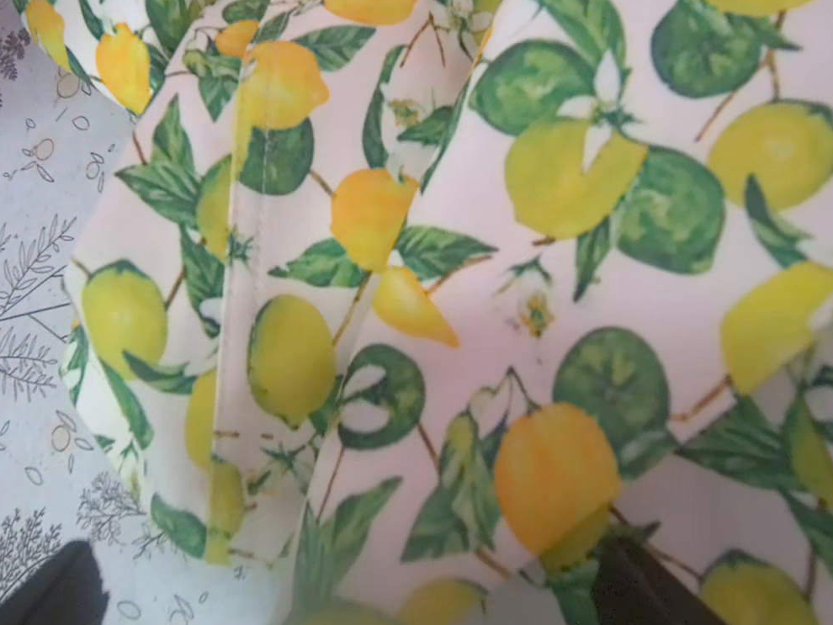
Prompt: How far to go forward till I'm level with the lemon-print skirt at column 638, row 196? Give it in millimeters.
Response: It's 30 millimeters.

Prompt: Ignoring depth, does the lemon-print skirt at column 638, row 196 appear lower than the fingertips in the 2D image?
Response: No.

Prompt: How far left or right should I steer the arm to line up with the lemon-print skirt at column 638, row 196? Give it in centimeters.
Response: That's 4.9 centimeters right.

